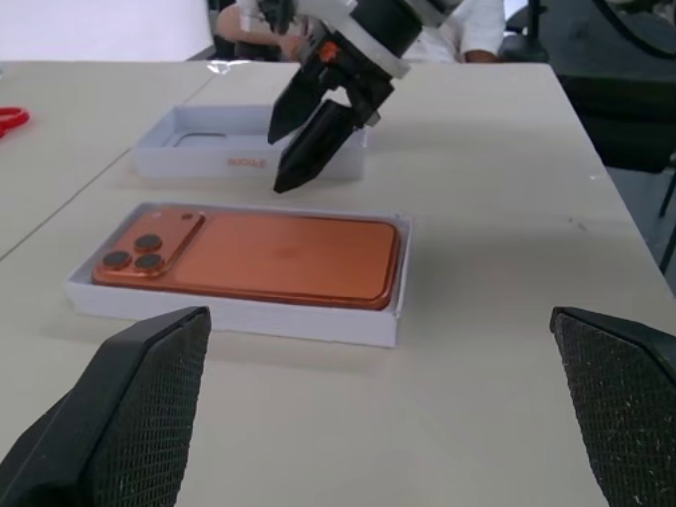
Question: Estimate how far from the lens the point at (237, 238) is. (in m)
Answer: 0.297 meters.

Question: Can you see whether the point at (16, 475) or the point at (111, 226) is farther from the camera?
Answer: The point at (111, 226).

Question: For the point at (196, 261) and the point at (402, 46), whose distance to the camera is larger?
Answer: The point at (402, 46).

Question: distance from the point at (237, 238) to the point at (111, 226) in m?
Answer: 0.111 meters.

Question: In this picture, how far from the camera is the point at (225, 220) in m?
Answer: 0.314 meters.

